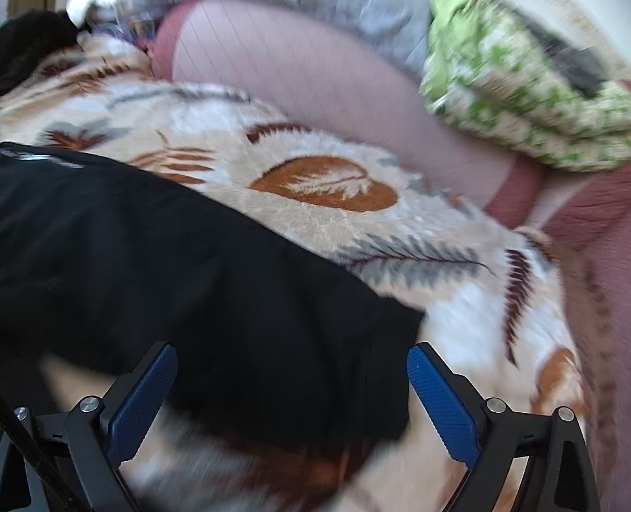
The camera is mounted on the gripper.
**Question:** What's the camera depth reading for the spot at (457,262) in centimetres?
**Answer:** 28.0 cm.

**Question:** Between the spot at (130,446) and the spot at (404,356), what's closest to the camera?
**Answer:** Pretty sure it's the spot at (130,446).

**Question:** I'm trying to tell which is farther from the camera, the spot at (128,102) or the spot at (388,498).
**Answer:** The farther one is the spot at (128,102).

